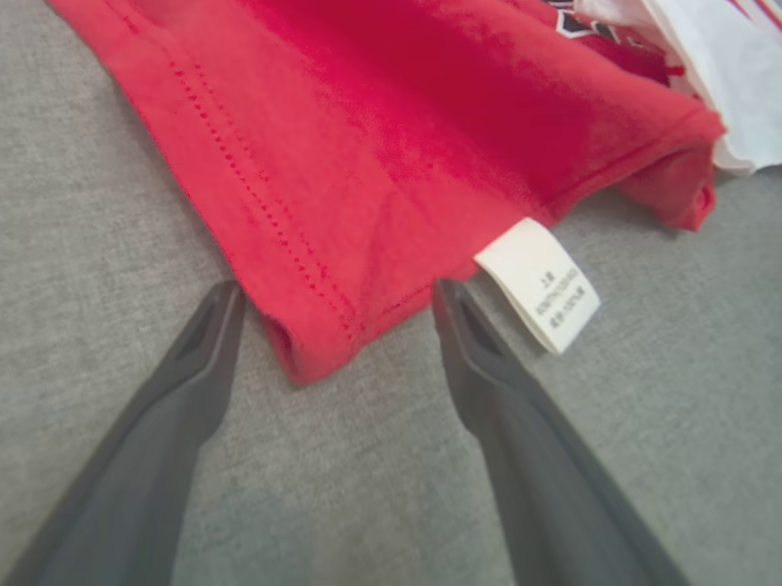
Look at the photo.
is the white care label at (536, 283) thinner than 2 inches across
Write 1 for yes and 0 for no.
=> 1
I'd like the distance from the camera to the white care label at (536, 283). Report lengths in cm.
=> Roughly 11.9 centimeters from the viewpoint.
